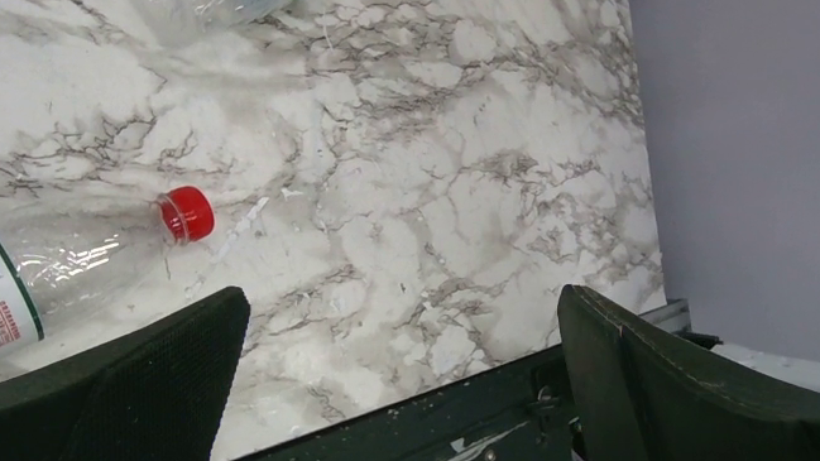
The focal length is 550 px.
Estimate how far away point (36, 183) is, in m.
0.297
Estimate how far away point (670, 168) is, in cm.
85.6
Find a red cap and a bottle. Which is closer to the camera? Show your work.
Red cap: pixel (183, 202), depth ~ 30.9 cm
Bottle: pixel (8, 277), depth ~ 23.5 cm
Depths: 23.5 < 30.9
Closer: bottle
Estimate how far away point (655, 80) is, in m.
0.865
